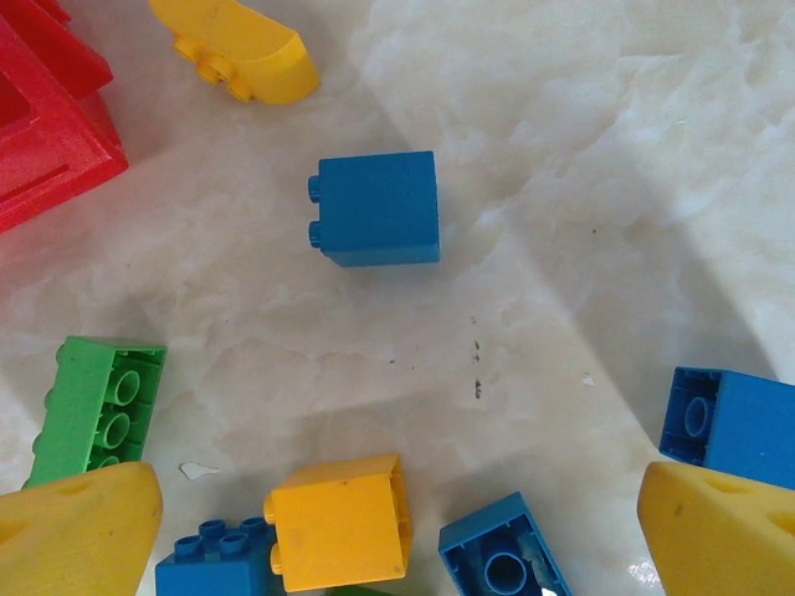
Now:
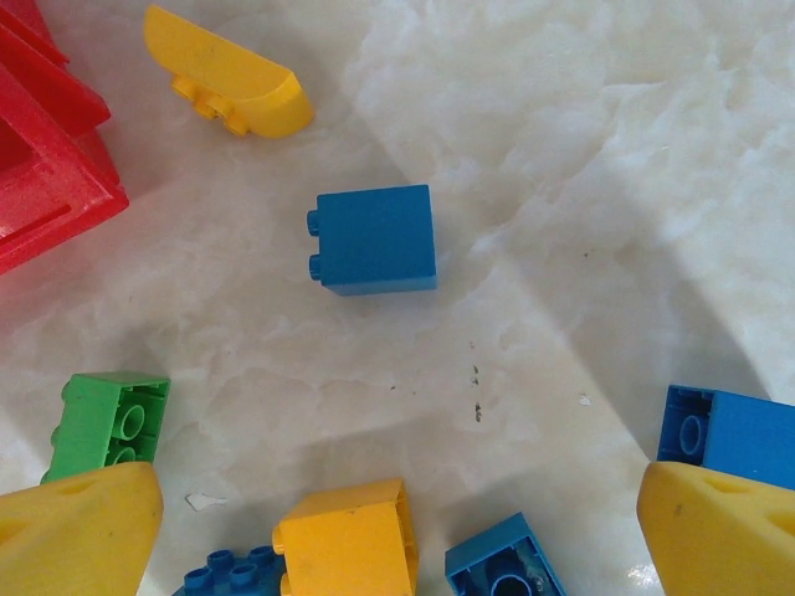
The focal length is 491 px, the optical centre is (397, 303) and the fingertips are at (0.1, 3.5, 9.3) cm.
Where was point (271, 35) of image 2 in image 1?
out of view
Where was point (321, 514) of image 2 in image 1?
[313, 484]
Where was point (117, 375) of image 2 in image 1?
[113, 340]
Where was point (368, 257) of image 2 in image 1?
[369, 224]
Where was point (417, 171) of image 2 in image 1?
[423, 141]
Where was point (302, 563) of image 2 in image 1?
[293, 533]
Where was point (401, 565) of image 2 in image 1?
[394, 540]
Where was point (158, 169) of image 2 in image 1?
[160, 133]
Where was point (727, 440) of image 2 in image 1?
[734, 422]
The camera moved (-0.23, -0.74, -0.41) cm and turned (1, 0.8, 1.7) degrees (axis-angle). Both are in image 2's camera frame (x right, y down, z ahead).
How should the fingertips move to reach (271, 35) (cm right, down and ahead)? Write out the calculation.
Same point in image 1: out of view, so can't triangulate
Estimated depth: about 21.0 cm
Right of the camera: about -5.5 cm
Down from the camera: about -11.6 cm
From the fingertips = (right, down, depth) - fingertips = (-5.5, -11.6, 21.0) - (0.1, 3.5, 9.3) = (-5.6, -15.1, 11.7) cm
Between the fingers? no
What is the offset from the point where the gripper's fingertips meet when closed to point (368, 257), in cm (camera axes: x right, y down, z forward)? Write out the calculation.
Same point in image 1: (369, 224)
Lens distortion: small
Corrected for the turn = (369, 224) rotated by (-1, -0.8, -1.7) degrees = (360, 234)
Disparity in y = 234 - 257 = -23 px
Pixels from centre = 234 - 303 = -69 px
Depth = (focal length * move down - pixels from centre * move ahead) / disparity = (491 * (-0.74) - (-69) * (-0.41)) / (-23) = (-363.34 - 28.29) / (-23) = -391.63 / (-23) = 17.0 cm
Right of the camera = (x - centre x) * depth / focal length = (368 - 397) * 17.0 / 491 = -1.0 cm
Down from the camera = (y - centre y) * depth / focal length = (257 - 303) * 17.0 / 491 = -1.6 cm
From the fingertips = (right, down, depth) - fingertips = (-1.0, -1.6, 17.0) - (0.1, 3.5, 9.3) = (-1.1, -5.1, 7.7) cm
Between the fingers? no
